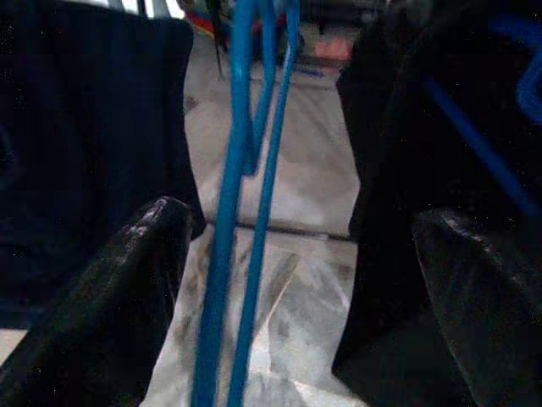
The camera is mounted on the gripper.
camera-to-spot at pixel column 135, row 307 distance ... 2.6 inches
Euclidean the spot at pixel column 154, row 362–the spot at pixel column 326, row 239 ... 32.9 inches
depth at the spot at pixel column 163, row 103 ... 11.3 inches
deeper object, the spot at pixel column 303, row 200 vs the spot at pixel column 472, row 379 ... the spot at pixel column 303, row 200
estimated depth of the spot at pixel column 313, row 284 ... 32.9 inches
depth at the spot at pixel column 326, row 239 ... 35.1 inches
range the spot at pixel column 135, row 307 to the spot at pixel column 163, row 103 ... 10.0 inches
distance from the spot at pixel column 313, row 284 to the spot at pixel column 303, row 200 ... 9.5 inches
